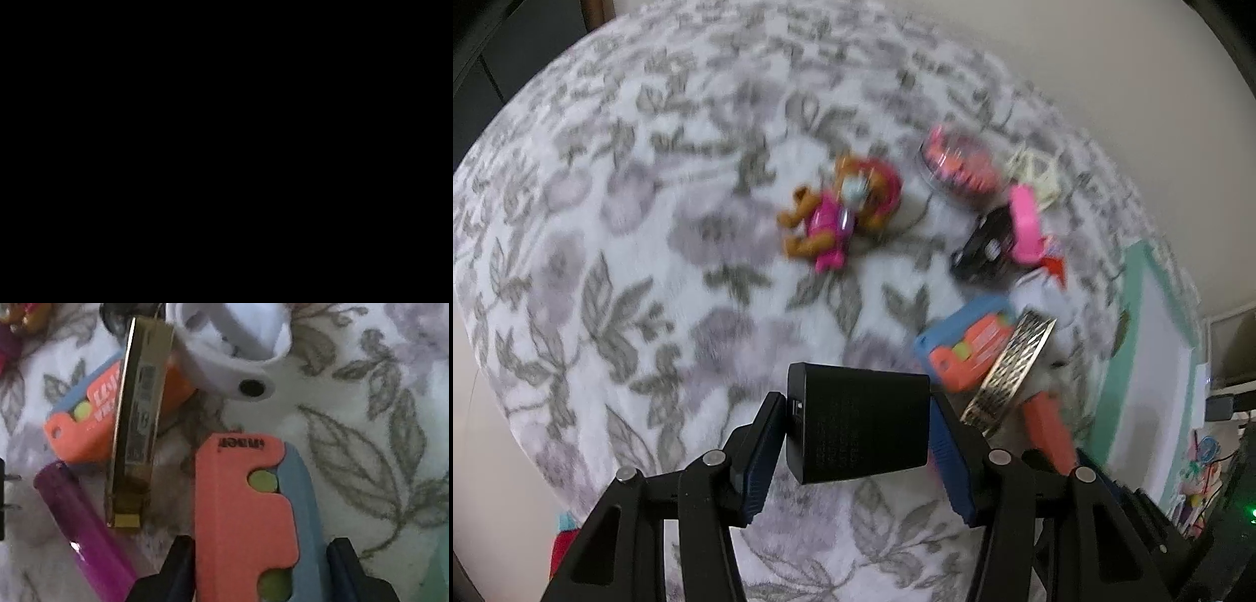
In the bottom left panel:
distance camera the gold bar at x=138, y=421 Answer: Around 127 mm.
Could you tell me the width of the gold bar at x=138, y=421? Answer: Around 16 mm.
